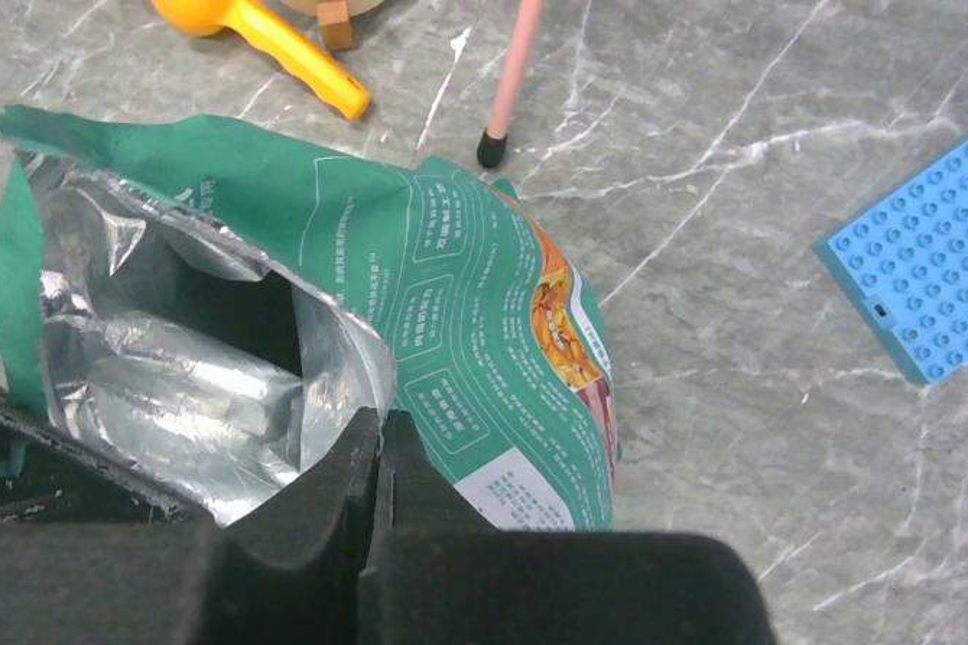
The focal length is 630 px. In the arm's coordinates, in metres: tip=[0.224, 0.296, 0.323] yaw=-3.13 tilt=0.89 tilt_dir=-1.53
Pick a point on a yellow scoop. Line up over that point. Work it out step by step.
Yellow scoop: at (325, 86)
Going straight down, the gripper lands at: (421, 378)
Error right in the image ≈ -0.067 m
Error up in the image ≈ 0.207 m
Image right, in the arm's axes = (cos(yaw), sin(yaw)) = (cos(-3.13), sin(-3.13)) = (-1.000, -0.012)
Image up, in the arm's axes = (-sin(yaw), cos(yaw)) = (0.012, -1.000)
Move = error right × image right + error up × image up = -0.067 × (-1.000, -0.012) + 0.207 × (0.012, -1.000) = (0.069, -0.206) m
Target = tip + move = (0.224, 0.296) + (0.069, -0.206) = (0.293, 0.090) m
Distance to move = √(0.069² + (-0.206)²) = 0.217 m
Already lined up (within 0.02 m)? 0.217 ≥ 0.02, so no
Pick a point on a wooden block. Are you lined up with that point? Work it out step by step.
Wooden block: at (334, 39)
Going straight down, the gripper lands at: (421, 378)
Error right in the image ≈ -0.061 m
Error up in the image ≈ 0.242 m
Image right, in the arm's axes = (cos(yaw), sin(yaw)) = (cos(-3.13), sin(-3.13)) = (-1.000, -0.012)
Image up, in the arm's axes = (-sin(yaw), cos(yaw)) = (0.012, -1.000)
Move = error right × image right + error up × image up = -0.061 × (-1.000, -0.012) + 0.242 × (0.012, -1.000) = (0.064, -0.241) m
Target = tip + move = (0.224, 0.296) + (0.064, -0.241) = (0.288, 0.055) m
Distance to move = √(0.064² + (-0.241)²) = 0.249 m
Lined up (within 0.02 m)? 0.249 ≥ 0.02, so no
